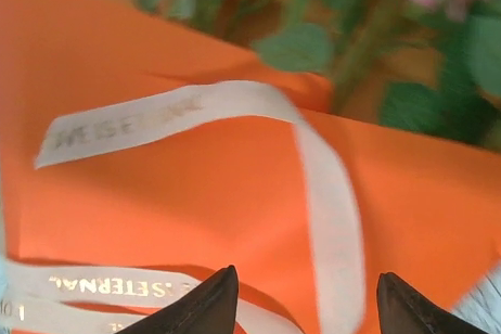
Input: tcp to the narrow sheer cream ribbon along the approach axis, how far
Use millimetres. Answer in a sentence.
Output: Looking down the gripper's axis, the fingertips are behind the narrow sheer cream ribbon by 49 millimetres.
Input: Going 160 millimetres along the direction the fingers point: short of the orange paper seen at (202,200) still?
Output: No
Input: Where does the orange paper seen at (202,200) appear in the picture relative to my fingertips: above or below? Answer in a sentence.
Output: The orange paper seen at (202,200) appears above the fingertips in the picture.
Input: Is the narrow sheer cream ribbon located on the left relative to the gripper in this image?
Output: Yes
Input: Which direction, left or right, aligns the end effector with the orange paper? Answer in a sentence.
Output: The lateral correction needed for the orange paper is to the left.
